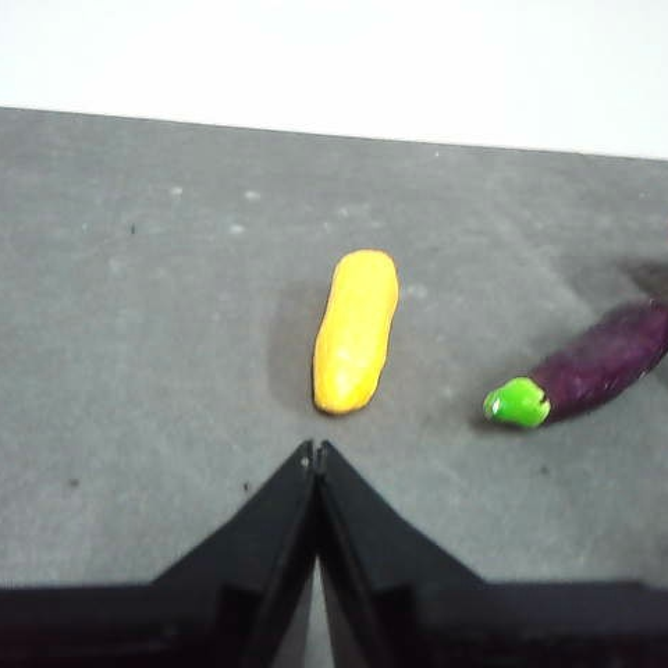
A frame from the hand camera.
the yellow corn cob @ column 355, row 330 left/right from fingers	right: 0.8 in
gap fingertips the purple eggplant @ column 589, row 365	9.9 in
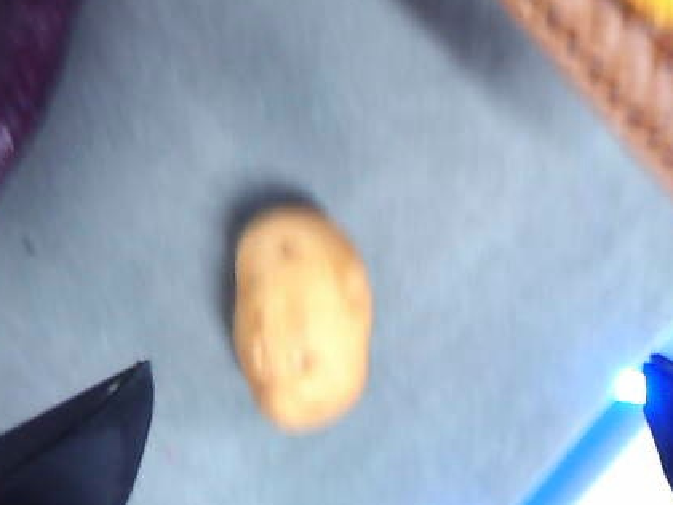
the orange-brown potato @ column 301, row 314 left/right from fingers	left: 1.6 in
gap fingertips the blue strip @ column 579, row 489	11.3 in
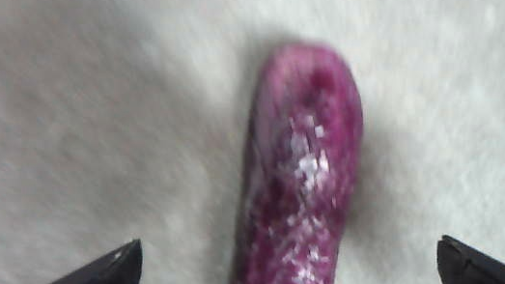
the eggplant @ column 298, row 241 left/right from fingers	right: 0.1 in
